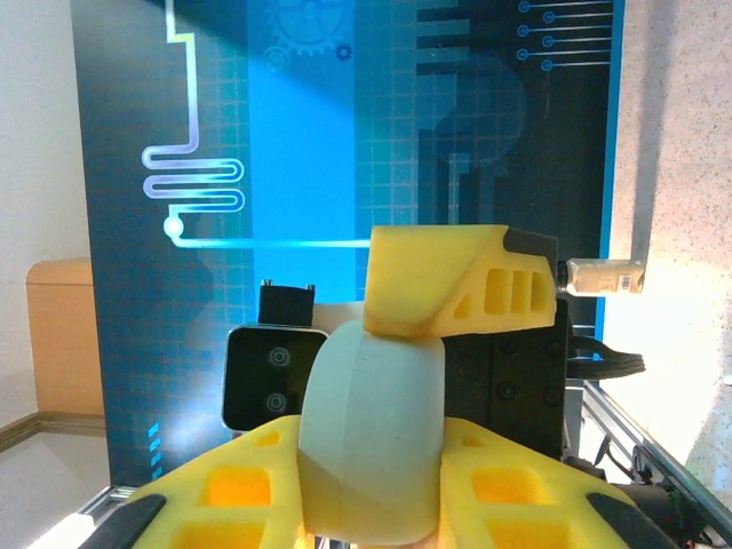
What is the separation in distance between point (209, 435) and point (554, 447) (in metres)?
0.87

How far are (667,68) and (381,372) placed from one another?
2.012 ft

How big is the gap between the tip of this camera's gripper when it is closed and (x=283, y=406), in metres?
0.09

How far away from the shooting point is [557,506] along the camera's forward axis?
0.199 feet

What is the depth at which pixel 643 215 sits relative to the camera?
22.41 inches

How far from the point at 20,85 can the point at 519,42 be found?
4.632 feet

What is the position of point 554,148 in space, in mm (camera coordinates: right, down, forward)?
(307, -216, 734)

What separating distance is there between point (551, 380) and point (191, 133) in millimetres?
824

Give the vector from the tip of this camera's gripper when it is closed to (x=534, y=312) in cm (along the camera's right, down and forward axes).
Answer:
(4.0, -2.6, 1.7)

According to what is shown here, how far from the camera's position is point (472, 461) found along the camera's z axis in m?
0.07

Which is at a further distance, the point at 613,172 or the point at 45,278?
the point at 45,278

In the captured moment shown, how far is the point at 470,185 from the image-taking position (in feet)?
2.49

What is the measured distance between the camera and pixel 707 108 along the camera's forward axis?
1.443 ft

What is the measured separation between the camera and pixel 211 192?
82.1 cm

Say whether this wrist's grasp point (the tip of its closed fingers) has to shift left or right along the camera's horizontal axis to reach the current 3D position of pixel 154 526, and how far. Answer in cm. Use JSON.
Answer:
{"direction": "left", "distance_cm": 2.9}

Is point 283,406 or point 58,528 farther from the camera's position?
point 58,528

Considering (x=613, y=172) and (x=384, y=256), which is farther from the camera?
(x=613, y=172)

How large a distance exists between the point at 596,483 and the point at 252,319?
0.82 meters

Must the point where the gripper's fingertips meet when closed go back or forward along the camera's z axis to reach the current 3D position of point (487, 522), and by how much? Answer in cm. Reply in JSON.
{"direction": "back", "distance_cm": 3.7}

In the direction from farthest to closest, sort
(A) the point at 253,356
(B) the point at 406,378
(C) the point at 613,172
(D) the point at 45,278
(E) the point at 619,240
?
(D) the point at 45,278 > (C) the point at 613,172 > (E) the point at 619,240 > (A) the point at 253,356 > (B) the point at 406,378

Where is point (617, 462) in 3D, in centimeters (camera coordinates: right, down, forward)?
(33.7, 24.8, 59.9)

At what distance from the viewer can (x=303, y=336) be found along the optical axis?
0.17 meters

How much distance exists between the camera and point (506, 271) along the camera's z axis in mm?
99

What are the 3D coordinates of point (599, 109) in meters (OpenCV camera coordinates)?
(0.376, -0.275, 0.718)

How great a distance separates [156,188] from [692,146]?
824 millimetres

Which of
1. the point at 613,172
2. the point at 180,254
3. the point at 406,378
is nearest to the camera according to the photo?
the point at 406,378

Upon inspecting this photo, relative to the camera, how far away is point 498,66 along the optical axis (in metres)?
0.73
